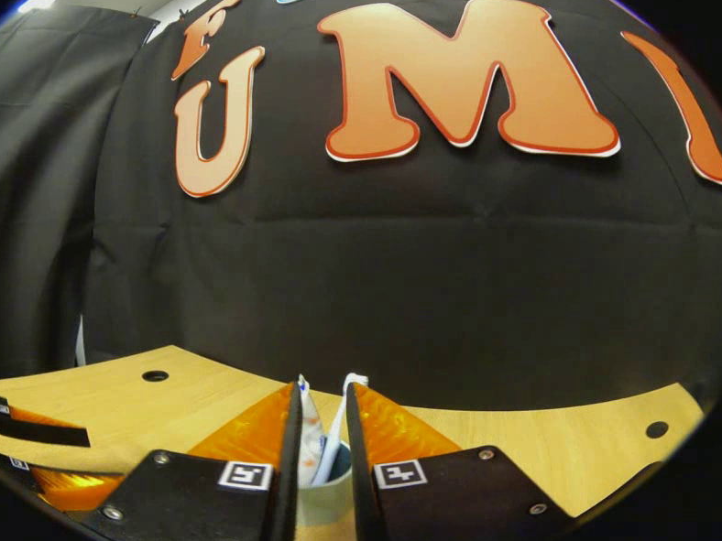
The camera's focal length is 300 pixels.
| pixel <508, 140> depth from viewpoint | 10 in |
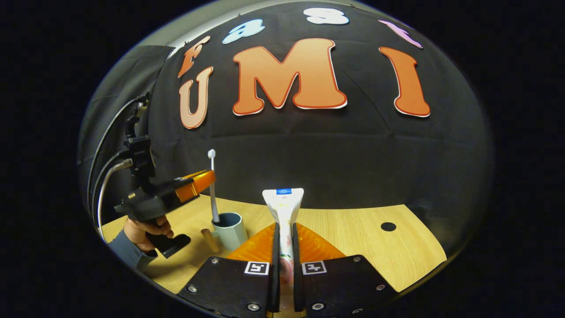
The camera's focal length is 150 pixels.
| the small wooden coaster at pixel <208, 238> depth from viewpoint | 9 in |
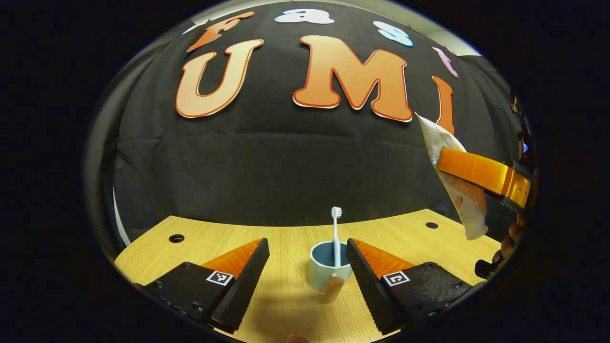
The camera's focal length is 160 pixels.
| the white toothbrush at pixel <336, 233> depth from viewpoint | 11 in |
